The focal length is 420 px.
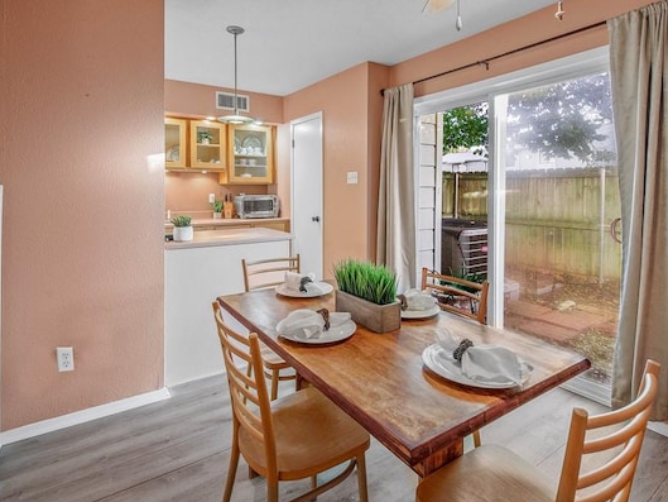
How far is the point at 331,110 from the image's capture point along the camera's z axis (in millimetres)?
4308

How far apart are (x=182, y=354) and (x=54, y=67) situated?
73.3 inches

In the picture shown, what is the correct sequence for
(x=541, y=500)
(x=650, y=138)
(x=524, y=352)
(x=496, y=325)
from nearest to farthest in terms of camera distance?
(x=541, y=500), (x=524, y=352), (x=650, y=138), (x=496, y=325)

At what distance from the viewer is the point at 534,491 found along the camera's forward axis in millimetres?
1175

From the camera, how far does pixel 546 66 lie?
2735 millimetres

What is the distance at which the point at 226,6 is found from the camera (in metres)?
2.78

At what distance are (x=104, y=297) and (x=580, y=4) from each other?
3327mm

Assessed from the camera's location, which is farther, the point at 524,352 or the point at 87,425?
the point at 87,425

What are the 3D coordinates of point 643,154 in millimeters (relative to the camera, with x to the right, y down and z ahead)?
(1609, -500, 2214)

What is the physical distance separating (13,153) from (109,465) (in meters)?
1.62

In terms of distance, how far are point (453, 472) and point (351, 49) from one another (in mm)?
3269

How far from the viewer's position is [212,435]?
7.42 ft

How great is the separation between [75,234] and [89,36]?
1095 millimetres

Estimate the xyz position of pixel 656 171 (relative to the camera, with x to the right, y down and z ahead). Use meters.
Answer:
(1.64, -0.41, 2.17)

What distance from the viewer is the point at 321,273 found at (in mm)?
4542

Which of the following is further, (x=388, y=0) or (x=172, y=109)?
(x=172, y=109)

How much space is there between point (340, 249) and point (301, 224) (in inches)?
34.7

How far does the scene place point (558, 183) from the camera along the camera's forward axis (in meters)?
2.87

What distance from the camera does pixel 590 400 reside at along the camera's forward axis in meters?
2.68

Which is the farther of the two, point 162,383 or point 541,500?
point 162,383

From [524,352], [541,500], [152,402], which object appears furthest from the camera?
[152,402]

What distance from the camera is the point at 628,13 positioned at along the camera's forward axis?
2.30 metres

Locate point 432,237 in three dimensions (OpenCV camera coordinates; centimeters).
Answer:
(94, -13, 407)
